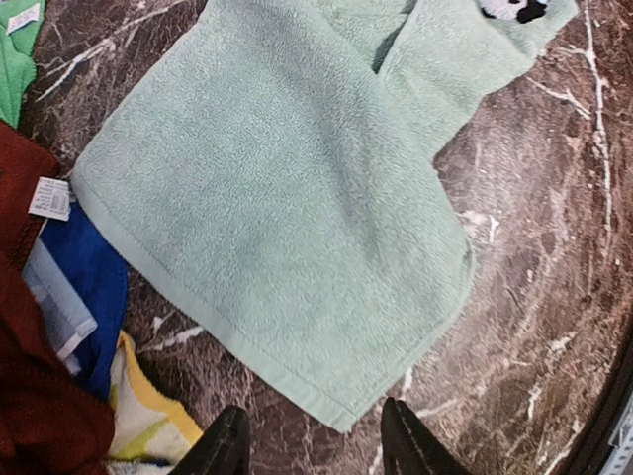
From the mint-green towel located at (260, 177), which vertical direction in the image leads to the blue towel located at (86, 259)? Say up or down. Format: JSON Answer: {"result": "down"}
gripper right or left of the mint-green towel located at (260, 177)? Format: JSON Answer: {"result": "right"}
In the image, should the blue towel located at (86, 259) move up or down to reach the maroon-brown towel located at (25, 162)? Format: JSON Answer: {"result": "up"}
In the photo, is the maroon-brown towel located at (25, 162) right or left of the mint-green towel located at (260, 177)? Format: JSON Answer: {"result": "left"}
